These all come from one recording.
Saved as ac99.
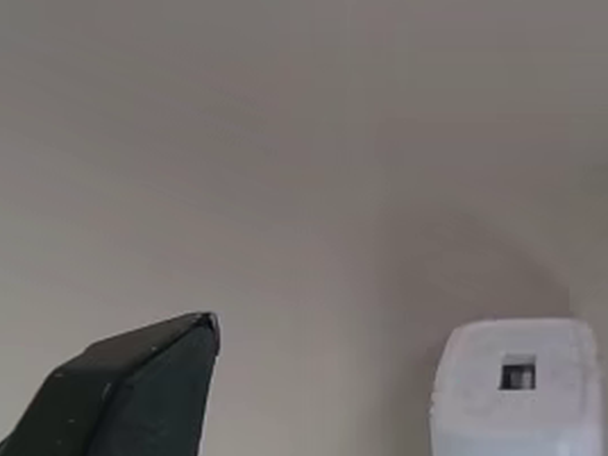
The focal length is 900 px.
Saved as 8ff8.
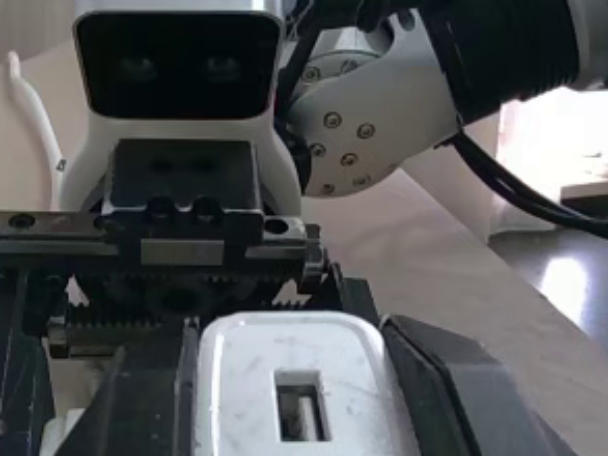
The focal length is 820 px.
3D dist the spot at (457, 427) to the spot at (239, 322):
0.033 m.
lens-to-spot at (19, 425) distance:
0.146 m.
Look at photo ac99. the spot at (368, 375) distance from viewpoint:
0.149 m.
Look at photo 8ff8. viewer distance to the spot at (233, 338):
0.094 m.
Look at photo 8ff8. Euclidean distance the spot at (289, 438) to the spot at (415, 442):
0.013 m.
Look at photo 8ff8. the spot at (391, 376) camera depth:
0.090 m.
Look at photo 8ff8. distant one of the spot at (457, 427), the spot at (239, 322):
The spot at (239, 322).
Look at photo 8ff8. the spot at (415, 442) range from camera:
0.081 m.
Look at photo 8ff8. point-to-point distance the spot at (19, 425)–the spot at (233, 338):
0.072 m.
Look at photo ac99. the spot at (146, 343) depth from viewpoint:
0.090 m.
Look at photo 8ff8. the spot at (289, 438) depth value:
0.086 m.
